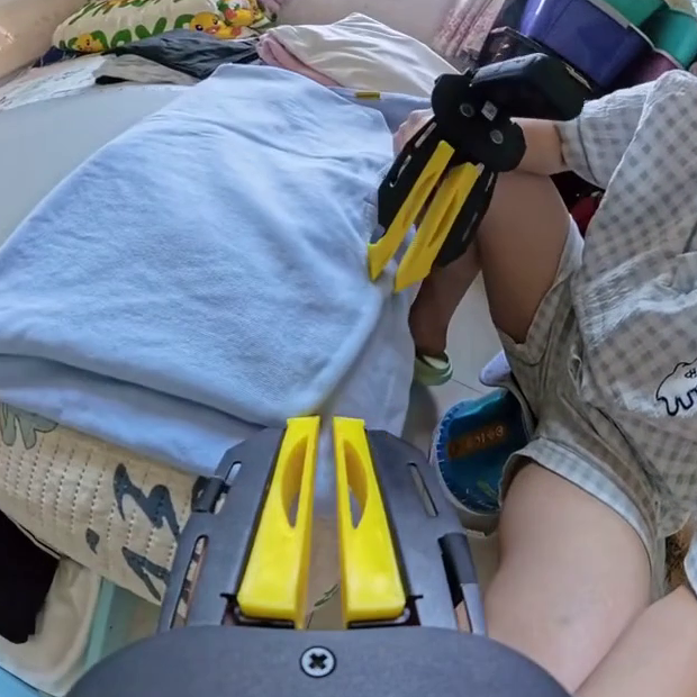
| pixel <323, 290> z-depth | 8.3 in. |
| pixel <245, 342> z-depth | 7.0 in. |
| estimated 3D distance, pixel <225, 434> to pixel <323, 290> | 4.4 in. |
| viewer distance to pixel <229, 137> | 12.0 in. |
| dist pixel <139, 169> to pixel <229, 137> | 4.8 in. |
